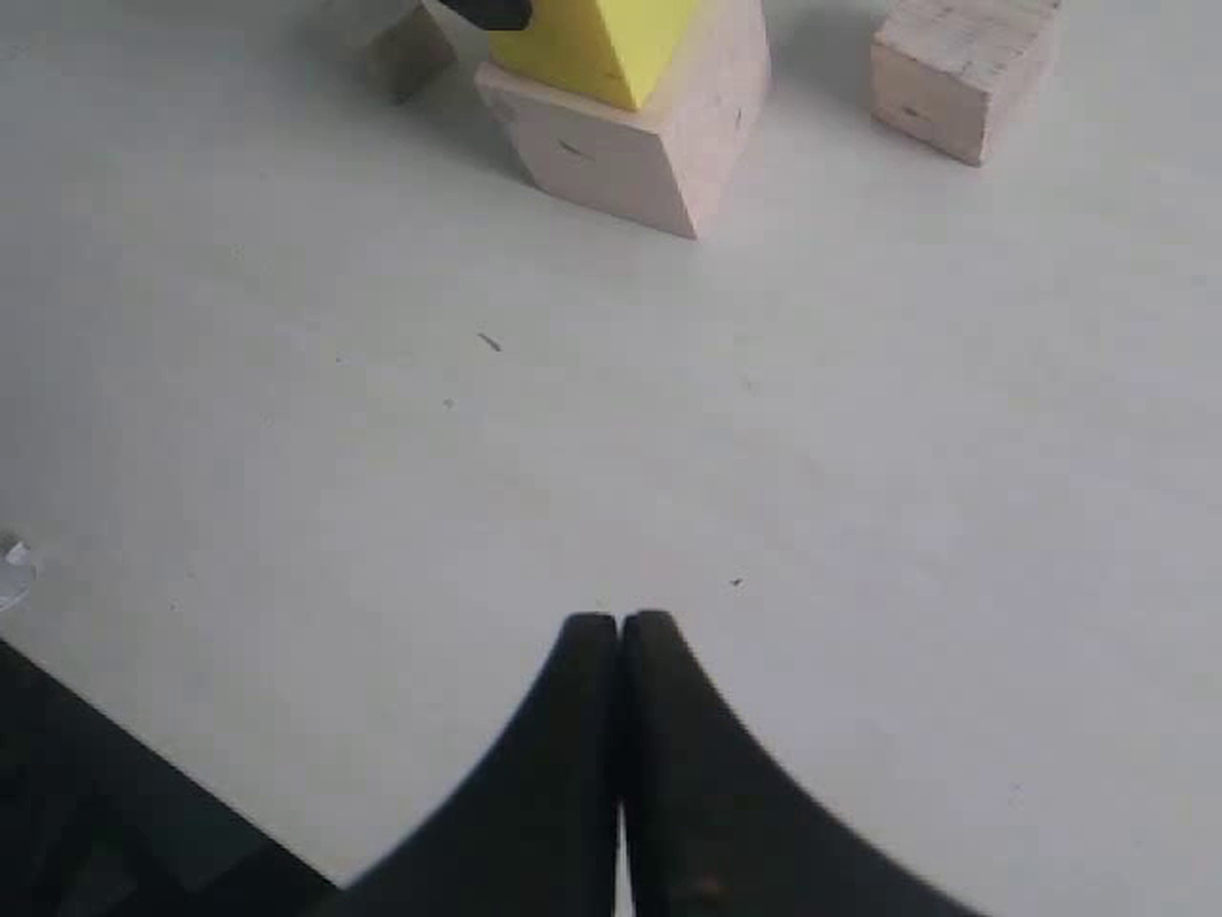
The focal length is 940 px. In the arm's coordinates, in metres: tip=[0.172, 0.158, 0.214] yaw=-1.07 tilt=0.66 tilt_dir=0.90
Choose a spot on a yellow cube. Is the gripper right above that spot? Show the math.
Yellow cube: pixel (600, 48)
Going straight down, the gripper lands at: (787, 672)
Offset right in the picture ~ -0.044 m
Offset up in the picture ~ 0.196 m
Picture right, in the arm's axes = (cos(yaw), sin(yaw)) = (cos(-1.07), sin(-1.07)) = (0.480, -0.877)
Picture up, in the arm's axes = (-sin(yaw), cos(yaw)) = (0.877, 0.480)
Move = offset right * picture right + offset up * picture up = -0.044 * (0.480, -0.877) + 0.196 * (0.877, 0.480) = (0.151, 0.133) m
New position = tip + move = (0.172, 0.158) + (0.151, 0.133) = (0.323, 0.291) m
Length of the move = sqrt(0.151**2 + 0.133**2) = 0.201 m
Lined up (within 0.02 m)? 0.201 >= 0.02, so no
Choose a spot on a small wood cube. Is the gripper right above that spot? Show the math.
Small wood cube: pixel (957, 65)
Going straight down, the gripper lands at: (787, 672)
Offset right in the picture ~ 0.070 m
Offset up in the picture ~ 0.209 m
Picture right, in the arm's axes = (cos(yaw), sin(yaw)) = (cos(-1.07), sin(-1.07)) = (0.480, -0.877)
Picture up, in the arm's axes = (-sin(yaw), cos(yaw)) = (0.877, 0.480)
Move = offset right * picture right + offset up * picture up = 0.070 * (0.480, -0.877) + 0.209 * (0.877, 0.480) = (0.217, 0.039) m
New position = tip + move = (0.172, 0.158) + (0.217, 0.039) = (0.389, 0.197) m
Length of the move = sqrt(0.217**2 + 0.039**2) = 0.220 m
Lined up (within 0.02 m)? 0.220 >= 0.02, so no
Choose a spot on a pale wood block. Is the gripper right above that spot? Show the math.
Pale wood block: pixel (655, 163)
Going straight down, the gripper lands at: (787, 672)
Offset right in the picture ~ -0.038 m
Offset up in the picture ~ 0.183 m
Picture right, in the arm's axes = (cos(yaw), sin(yaw)) = (cos(-1.07), sin(-1.07)) = (0.480, -0.877)
Picture up, in the arm's axes = (-sin(yaw), cos(yaw)) = (0.877, 0.480)
Move = offset right * picture right + offset up * picture up = -0.038 * (0.480, -0.877) + 0.183 * (0.877, 0.480) = (0.142, 0.121) m
New position = tip + move = (0.172, 0.158) + (0.142, 0.121) = (0.314, 0.279) m
Length of the move = sqrt(0.142**2 + 0.121**2) = 0.187 m
Lined up (within 0.02 m)? 0.187 >= 0.02, so no
